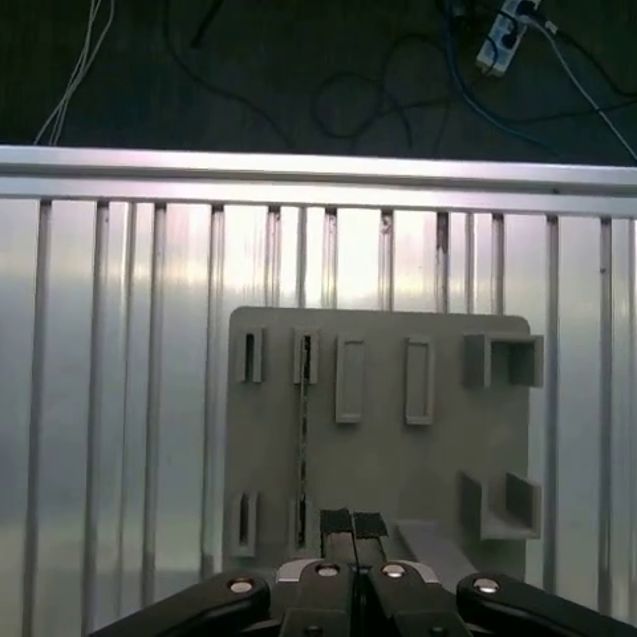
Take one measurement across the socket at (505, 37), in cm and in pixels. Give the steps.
Physical size ~ 7.4 cm
Endpoints: (491, 30), (519, 44)
Size in pixels = sqrt((519 - 491)**2 + (44 - 30)**2) = 31 px
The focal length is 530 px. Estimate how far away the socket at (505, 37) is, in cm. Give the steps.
Depth = focal length * physical size / size in pixels = 530 * 7.4 / 31 = 126.5 cm
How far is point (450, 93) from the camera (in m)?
1.214
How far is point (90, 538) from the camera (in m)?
0.356
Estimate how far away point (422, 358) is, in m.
0.352
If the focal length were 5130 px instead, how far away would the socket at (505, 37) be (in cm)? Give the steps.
Depth = focal length * physical size / size in pixels = 5130 * 7.4 / 31 = 1224.6 cm
